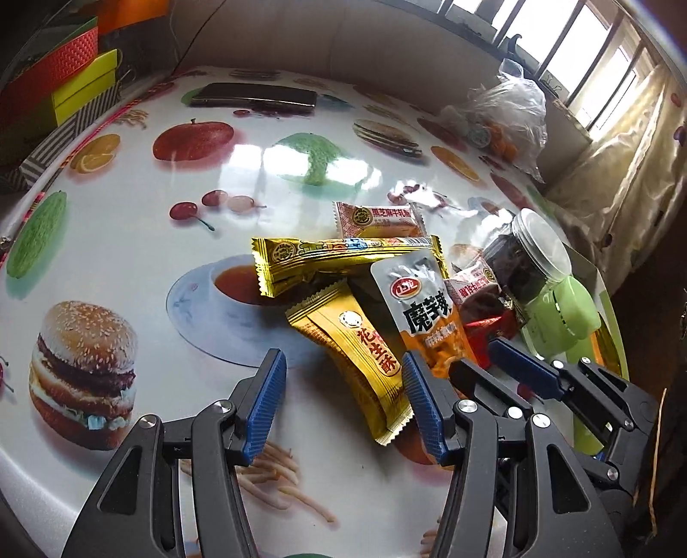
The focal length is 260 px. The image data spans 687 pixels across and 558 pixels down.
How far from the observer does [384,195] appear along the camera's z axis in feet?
0.72

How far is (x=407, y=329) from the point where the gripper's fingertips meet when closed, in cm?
3.9

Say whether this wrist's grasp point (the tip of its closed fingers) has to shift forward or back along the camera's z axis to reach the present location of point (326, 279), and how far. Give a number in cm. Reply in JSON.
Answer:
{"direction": "forward", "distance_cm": 1.9}

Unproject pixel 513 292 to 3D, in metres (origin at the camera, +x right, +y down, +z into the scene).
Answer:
(0.147, 0.004, 0.192)

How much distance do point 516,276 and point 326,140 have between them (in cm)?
22.3

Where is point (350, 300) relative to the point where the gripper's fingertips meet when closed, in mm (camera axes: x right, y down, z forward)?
(5, -28, 6)

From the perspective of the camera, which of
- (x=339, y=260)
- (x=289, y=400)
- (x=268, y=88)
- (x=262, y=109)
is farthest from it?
(x=268, y=88)

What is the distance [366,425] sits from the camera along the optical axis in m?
0.12

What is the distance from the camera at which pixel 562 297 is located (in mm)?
150

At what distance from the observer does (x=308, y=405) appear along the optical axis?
12.1 centimetres

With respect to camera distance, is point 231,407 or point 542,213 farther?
point 542,213

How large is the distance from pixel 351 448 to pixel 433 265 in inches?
4.69

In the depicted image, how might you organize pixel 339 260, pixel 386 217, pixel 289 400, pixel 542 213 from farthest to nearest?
pixel 542 213 → pixel 386 217 → pixel 339 260 → pixel 289 400

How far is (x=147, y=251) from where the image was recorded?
0.434 ft

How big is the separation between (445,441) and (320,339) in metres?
0.07

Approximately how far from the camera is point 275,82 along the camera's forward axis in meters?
0.32

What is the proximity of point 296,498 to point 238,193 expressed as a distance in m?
0.20

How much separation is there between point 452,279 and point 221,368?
15.2 centimetres

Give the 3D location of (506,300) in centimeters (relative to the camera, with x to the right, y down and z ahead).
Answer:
(12.1, 0.9, 16.7)

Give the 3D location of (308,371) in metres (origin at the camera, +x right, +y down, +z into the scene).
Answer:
(-0.017, 0.042, 0.130)

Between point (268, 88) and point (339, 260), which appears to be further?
point (268, 88)

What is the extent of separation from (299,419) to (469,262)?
0.604 ft

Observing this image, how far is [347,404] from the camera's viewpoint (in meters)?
0.13

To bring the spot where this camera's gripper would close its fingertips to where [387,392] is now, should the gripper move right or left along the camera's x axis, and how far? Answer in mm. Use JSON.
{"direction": "right", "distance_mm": 22}

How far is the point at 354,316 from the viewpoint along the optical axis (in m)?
0.13

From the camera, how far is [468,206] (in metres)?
0.26
